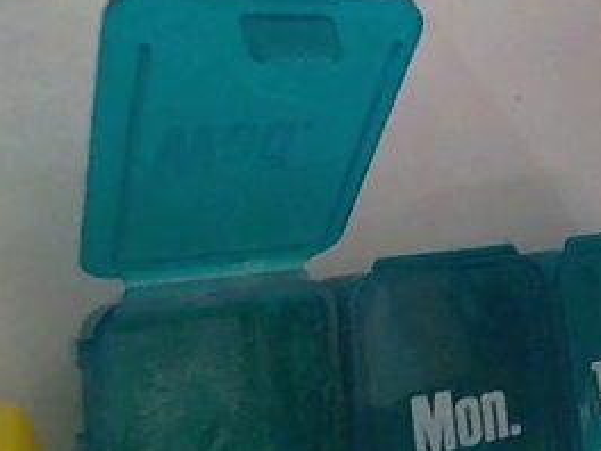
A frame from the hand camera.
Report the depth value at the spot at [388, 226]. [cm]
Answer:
It's 13.5 cm away.
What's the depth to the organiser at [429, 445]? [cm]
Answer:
10.8 cm from the camera.
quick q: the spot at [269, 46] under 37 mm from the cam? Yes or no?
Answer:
no
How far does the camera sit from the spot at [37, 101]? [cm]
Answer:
Close to 12.1 cm.
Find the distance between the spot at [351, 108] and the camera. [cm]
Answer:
Somewhere near 9.3 cm.
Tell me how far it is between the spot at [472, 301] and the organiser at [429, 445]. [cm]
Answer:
I get 1.8 cm.
